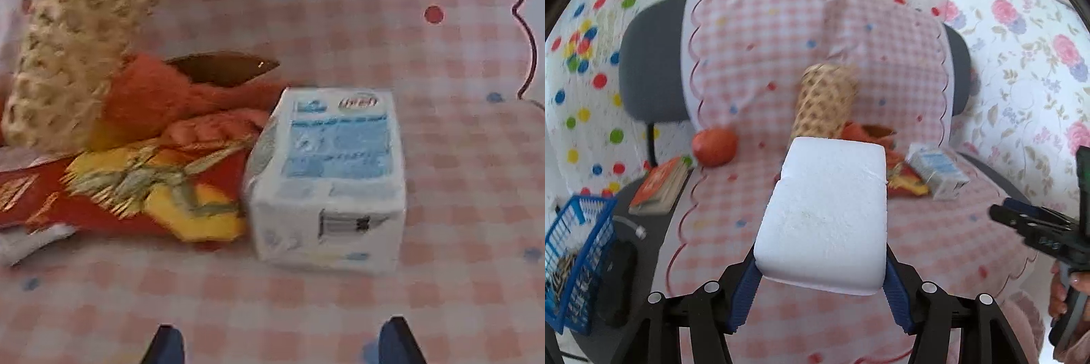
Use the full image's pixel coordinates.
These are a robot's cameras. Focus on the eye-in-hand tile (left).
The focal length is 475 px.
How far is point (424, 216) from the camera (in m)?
0.245
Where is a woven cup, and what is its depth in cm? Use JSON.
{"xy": [72, 54], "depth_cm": 26.9}
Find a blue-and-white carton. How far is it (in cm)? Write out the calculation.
Pixel: (325, 185)
Edge pixels: (244, 180), (405, 180)
Apparent span = 405 - 244 = 161 px
True span: about 7.3 cm
Depth = focal length * true span / apparent span = 475 * 7.3 / 161 = 21.5 cm
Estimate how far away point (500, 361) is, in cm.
16.8
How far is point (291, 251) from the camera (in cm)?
21.4
